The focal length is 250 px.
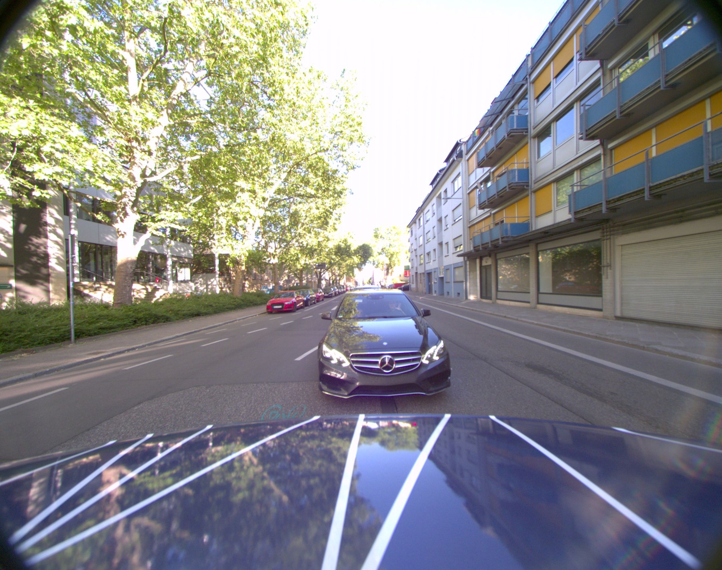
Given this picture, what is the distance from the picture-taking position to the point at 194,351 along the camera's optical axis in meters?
7.28

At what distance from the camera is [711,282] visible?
6.39 m

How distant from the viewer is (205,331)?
10632 mm

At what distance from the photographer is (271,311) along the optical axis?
1578 cm

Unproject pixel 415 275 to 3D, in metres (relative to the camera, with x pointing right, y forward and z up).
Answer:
(9.27, 44.33, 2.11)

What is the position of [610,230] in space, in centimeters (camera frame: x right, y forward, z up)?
(861, 881, 199)

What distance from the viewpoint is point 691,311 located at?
268 inches

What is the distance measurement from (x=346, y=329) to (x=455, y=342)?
4289 millimetres

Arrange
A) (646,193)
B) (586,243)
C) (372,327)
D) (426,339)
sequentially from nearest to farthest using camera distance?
(426,339)
(372,327)
(646,193)
(586,243)

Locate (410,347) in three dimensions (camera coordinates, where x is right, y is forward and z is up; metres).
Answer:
(0.65, 3.44, -0.81)

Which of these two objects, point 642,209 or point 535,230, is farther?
point 535,230

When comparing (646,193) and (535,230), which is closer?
(646,193)

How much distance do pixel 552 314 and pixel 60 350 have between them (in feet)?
58.9

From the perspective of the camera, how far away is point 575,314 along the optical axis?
10.6 meters

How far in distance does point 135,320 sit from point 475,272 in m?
21.3

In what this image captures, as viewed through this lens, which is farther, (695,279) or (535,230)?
(535,230)

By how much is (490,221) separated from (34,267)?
26.1 meters

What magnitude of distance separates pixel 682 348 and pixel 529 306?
799 centimetres

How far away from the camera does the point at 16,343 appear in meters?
6.47

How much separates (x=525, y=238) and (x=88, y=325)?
17520 mm

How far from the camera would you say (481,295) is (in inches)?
748

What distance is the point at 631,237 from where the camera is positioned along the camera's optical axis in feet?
27.2

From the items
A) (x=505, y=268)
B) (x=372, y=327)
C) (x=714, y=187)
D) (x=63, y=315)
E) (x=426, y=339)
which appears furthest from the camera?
(x=505, y=268)
